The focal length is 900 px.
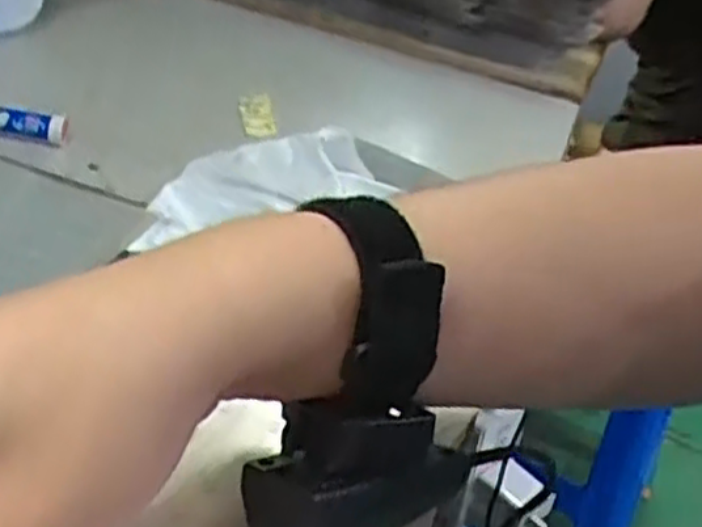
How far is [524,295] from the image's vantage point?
28.9 centimetres

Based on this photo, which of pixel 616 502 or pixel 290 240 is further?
pixel 616 502

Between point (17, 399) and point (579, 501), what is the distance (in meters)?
1.386

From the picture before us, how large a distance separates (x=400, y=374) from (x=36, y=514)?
0.103 metres

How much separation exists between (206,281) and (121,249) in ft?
0.715

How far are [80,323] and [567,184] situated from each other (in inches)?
6.22

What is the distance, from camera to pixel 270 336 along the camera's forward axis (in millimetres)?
230

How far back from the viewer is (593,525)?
5.032ft

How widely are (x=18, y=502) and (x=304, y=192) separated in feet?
0.990

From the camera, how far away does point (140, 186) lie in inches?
19.40

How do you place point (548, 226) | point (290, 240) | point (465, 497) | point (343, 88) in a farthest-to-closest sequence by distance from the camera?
1. point (465, 497)
2. point (343, 88)
3. point (548, 226)
4. point (290, 240)

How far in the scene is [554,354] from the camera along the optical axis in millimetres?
302

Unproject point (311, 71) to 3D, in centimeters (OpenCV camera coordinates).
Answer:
(-3.4, -16.3, 75.8)

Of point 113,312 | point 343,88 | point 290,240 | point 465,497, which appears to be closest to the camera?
point 113,312

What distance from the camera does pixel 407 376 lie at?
10.04 inches

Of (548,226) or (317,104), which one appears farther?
(317,104)

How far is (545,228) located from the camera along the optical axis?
0.282 m

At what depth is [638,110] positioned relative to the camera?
1361 mm

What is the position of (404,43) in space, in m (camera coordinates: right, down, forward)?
(0.045, -0.187, 0.765)

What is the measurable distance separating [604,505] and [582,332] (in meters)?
1.308

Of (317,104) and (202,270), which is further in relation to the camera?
(317,104)

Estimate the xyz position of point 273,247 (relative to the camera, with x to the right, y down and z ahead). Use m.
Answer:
(-0.021, -0.004, 0.239)

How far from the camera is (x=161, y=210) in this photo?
0.460 meters
